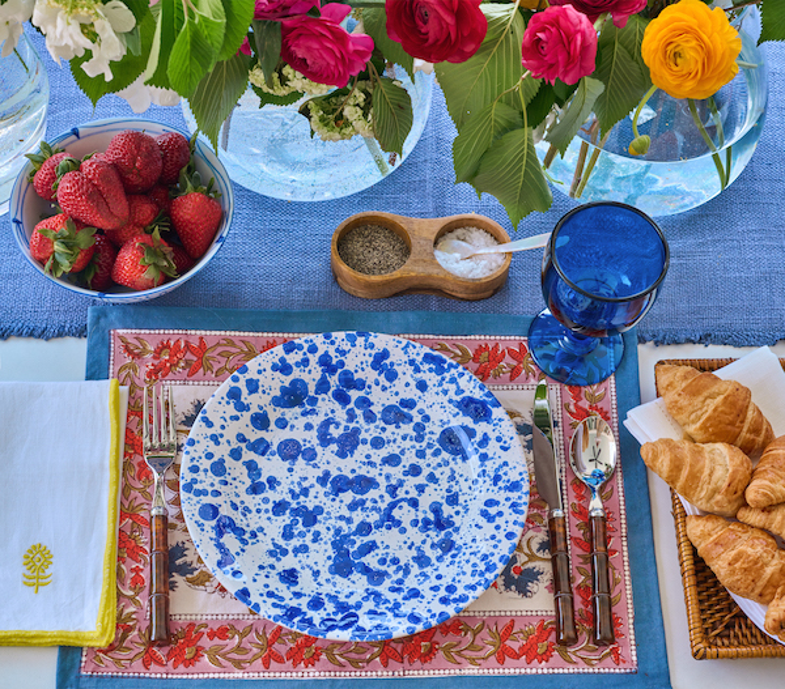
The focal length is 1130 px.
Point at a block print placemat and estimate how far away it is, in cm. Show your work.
Position in the image: (300, 655)
Endpoints: (123, 522), (626, 569)
Apparent size = sqrt((626 - 123)^2 + (569 - 522)^2) = 505 px
Actual size: about 39.6 cm
Distance from the camera = focal length * actual size / apparent size = 1130 * 39.6 / 505 = 88.6 cm
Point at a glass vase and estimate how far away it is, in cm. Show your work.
Position in the image: (304, 156)
Endpoints: (220, 156), (419, 137)
Apparent size = sqrt((419 - 220)^2 + (156 - 137)^2) = 200 px
Actual size: about 16.4 cm
Distance from the camera = focal length * actual size / apparent size = 1130 * 16.4 / 200 = 92.7 cm
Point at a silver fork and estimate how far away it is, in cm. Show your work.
Position in the image: (160, 522)
Endpoints: (155, 388), (157, 645)
Apparent size = sqrt((157 - 155)^2 + (645 - 388)^2) = 257 px
Actual size: about 20.5 cm
Distance from the camera = focal length * actual size / apparent size = 1130 * 20.5 / 257 = 90.1 cm
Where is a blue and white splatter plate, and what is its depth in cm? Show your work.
Position in the image: (353, 487)
Endpoints: (181, 471), (526, 500)
Apparent size = sqrt((526 - 181)^2 + (500 - 471)^2) = 346 px
Actual size: about 27.8 cm
Distance from the camera = focal length * actual size / apparent size = 1130 * 27.8 / 346 = 90.8 cm
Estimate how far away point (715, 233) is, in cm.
102.5
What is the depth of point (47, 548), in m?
0.88
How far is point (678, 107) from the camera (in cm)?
91.5
